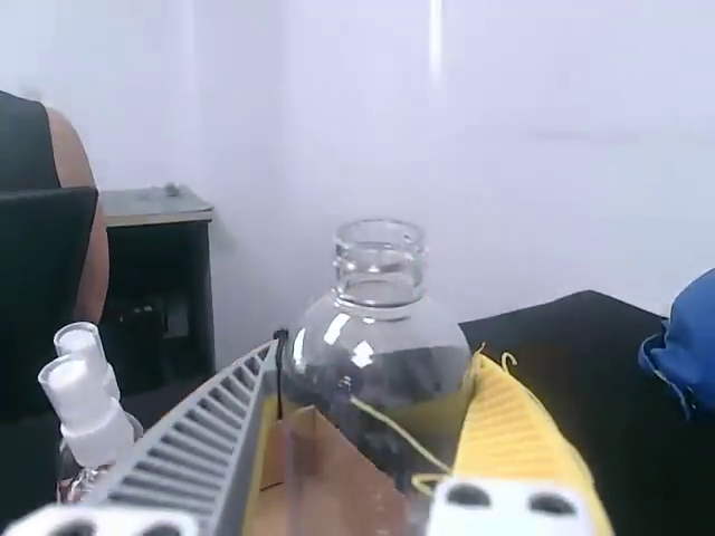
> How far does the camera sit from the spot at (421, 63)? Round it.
That's 102 cm.
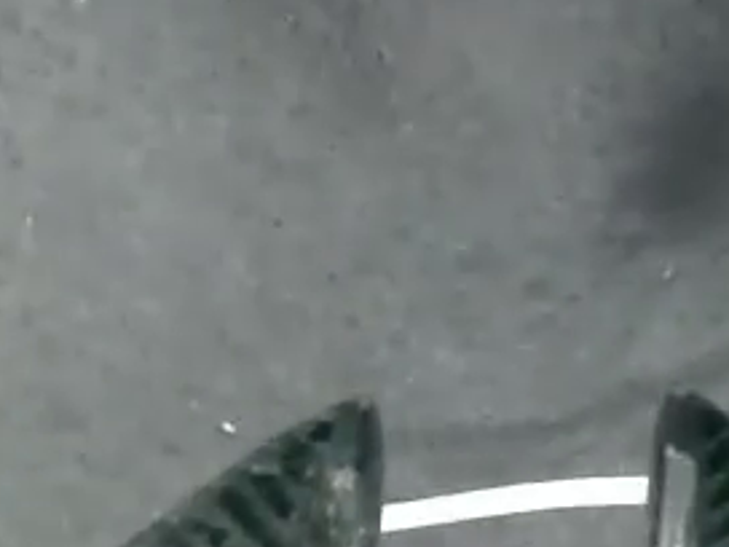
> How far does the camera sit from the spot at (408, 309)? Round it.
That's 15 cm.
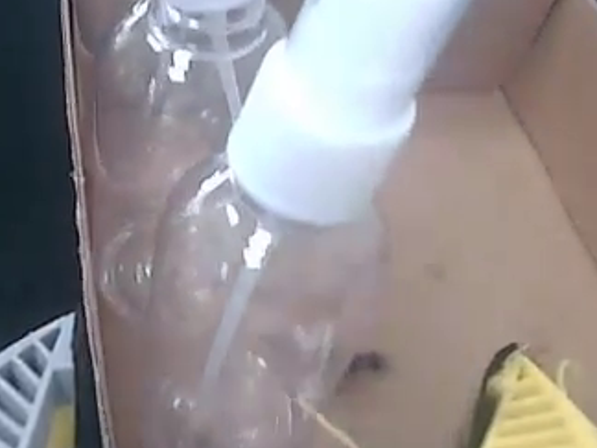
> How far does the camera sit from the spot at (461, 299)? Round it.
That's 25 cm.
